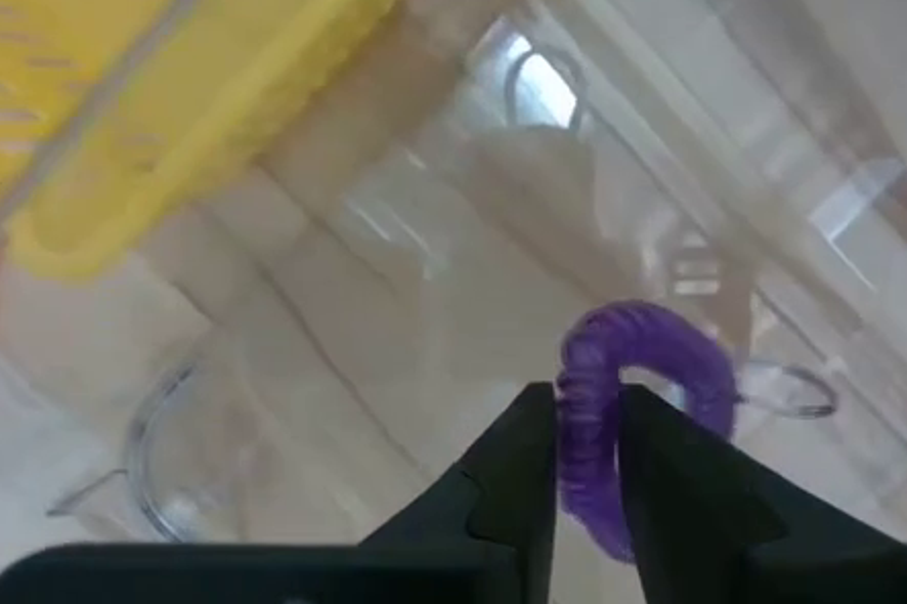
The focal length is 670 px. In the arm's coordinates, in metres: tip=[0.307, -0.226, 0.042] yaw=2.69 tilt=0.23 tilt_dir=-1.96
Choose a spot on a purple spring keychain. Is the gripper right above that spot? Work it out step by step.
Purple spring keychain: pixel (590, 398)
Going straight down, the gripper lands at: (586, 405)
Offset right in the image ≈ 0.000 m
Offset up in the image ≈ 0.001 m
Image right, in the arm's axes = (cos(yaw), sin(yaw)) = (cos(2.69), sin(2.69)) = (-0.900, 0.436)
Image up, in the arm's axes = (-sin(yaw), cos(yaw)) = (-0.436, -0.900)
Move = offset right × image right + offset up × image up = 0.000 × (-0.900, 0.436) + 0.001 × (-0.436, -0.900) = (0.000, -0.001) m
New position = tip + move = (0.307, -0.226) + (0.000, -0.001) = (0.307, -0.227) m
Distance to move = √(0.000² + (-0.001)²) = 0.001 m
Lined up (within 0.02 m)? 0.001 < 0.02, so yes
